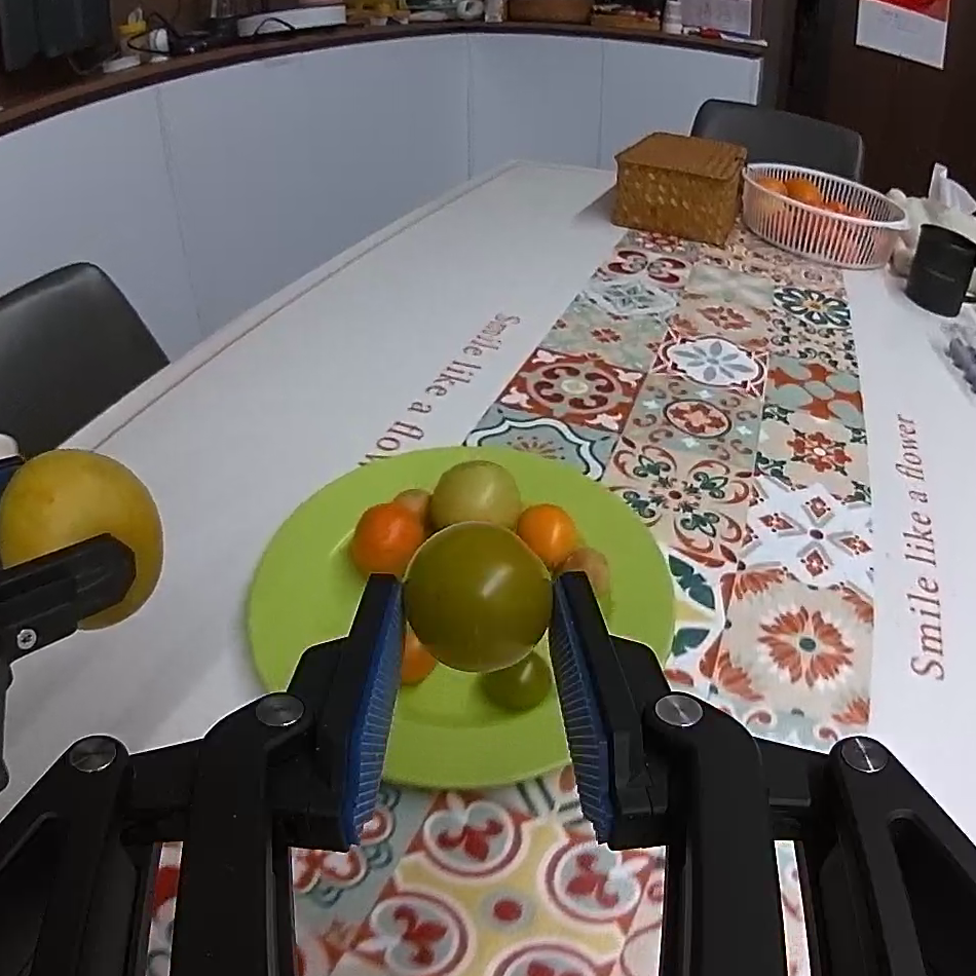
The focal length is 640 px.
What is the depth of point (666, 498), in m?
0.400
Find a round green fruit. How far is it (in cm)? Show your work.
Location: (476, 592)
Endpoints: (423, 543), (529, 650)
Apparent size = √((529 − 423)² + (650 − 543)²) = 151 px
Physical size ≈ 2.9 cm
Depth = focal length × physical size / apparent size = 640 × 2.9 / 151 = 12.3 cm
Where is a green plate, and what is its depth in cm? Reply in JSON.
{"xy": [453, 740], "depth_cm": 25.6}
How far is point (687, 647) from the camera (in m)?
0.307
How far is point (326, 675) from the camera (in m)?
0.089
